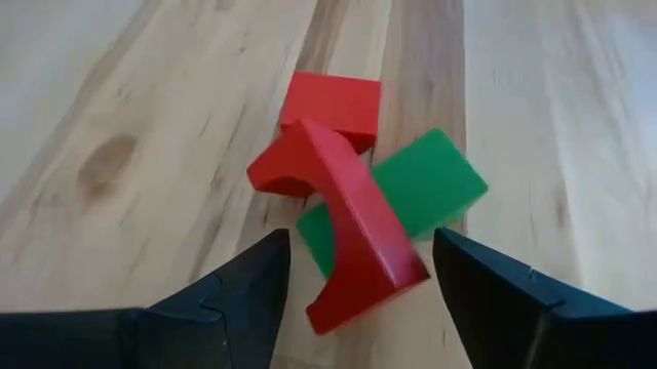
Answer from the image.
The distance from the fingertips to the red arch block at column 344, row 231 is 1.9cm.
